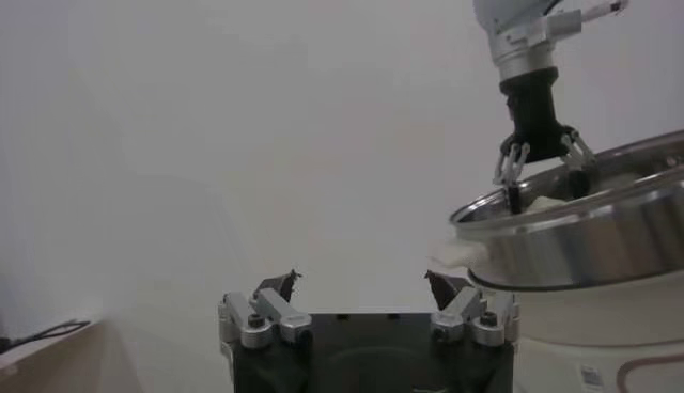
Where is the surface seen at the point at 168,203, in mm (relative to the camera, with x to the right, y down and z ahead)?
(-343, 11, 684)

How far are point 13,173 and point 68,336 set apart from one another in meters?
0.350

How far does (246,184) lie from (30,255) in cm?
48.3

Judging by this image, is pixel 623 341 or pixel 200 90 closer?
pixel 623 341

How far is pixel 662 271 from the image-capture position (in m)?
0.266

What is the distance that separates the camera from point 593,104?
600 mm

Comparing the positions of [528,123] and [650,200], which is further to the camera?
[528,123]

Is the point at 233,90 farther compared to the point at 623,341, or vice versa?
the point at 233,90

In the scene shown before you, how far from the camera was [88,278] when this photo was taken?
0.714m

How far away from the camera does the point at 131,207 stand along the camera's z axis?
0.689m

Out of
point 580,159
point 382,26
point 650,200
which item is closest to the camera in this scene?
point 650,200

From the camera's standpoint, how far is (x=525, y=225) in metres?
0.317

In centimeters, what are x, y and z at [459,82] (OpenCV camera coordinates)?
(20.3, -20.3, 61.8)

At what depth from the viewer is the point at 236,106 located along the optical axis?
65.3 centimetres

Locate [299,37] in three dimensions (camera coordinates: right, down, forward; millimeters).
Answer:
(-79, -288, 631)

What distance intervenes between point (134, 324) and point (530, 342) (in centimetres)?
73.2

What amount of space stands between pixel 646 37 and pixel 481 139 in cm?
30.7

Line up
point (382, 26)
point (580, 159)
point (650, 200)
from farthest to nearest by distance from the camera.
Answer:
point (382, 26) > point (580, 159) > point (650, 200)

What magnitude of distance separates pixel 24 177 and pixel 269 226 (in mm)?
506

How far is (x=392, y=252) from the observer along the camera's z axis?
2.191ft

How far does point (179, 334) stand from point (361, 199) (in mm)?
469

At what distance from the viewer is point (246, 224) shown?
68.0cm

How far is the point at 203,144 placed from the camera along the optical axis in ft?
2.184
